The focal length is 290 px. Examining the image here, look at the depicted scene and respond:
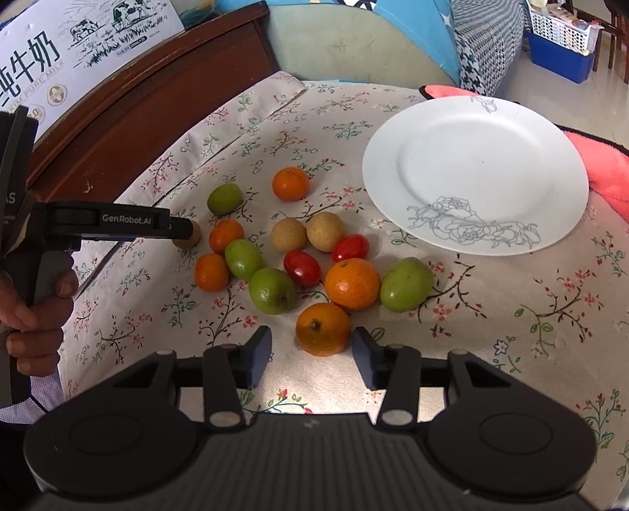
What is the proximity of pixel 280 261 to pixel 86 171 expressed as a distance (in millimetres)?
296

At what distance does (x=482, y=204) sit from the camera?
18.9 centimetres

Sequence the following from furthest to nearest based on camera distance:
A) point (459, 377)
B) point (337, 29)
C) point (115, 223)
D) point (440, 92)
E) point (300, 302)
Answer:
point (337, 29) > point (440, 92) > point (300, 302) > point (115, 223) > point (459, 377)

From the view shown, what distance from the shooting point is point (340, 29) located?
32.9cm

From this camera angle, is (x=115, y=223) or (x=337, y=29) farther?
(x=337, y=29)

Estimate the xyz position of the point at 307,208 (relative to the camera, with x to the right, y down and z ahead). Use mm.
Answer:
(-2, -48, 247)

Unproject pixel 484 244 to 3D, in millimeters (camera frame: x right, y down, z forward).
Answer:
(112, -13, 164)

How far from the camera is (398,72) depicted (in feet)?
1.123

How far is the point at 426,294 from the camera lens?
0.519 ft

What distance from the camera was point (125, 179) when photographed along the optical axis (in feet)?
1.083

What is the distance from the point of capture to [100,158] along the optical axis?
291mm

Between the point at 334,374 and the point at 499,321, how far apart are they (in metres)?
0.104

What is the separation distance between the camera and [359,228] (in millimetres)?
216

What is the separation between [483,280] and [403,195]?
0.091m

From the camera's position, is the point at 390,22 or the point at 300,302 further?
the point at 390,22

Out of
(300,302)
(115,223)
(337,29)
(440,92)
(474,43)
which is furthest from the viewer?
(474,43)

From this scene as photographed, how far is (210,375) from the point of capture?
7.4cm

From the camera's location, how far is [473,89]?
374 mm

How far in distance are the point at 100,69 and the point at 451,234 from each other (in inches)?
18.44

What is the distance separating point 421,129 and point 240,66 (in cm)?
32.6

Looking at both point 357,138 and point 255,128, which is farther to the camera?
point 255,128

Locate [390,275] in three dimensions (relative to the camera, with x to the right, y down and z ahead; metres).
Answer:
(0.046, 0.006, 0.162)

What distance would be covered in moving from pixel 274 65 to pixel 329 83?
0.434ft
